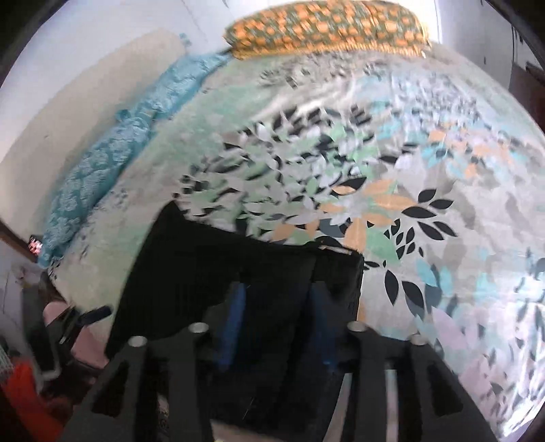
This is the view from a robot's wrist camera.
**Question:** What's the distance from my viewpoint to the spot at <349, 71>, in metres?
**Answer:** ~0.468 m

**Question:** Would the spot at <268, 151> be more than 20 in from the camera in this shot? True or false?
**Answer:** false

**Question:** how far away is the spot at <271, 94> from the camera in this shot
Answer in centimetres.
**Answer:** ~50.6 cm

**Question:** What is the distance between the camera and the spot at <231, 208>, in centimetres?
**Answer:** ~32.8 cm

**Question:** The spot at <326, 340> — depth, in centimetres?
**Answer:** ~7.5 cm

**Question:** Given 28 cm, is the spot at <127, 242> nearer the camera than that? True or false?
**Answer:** false

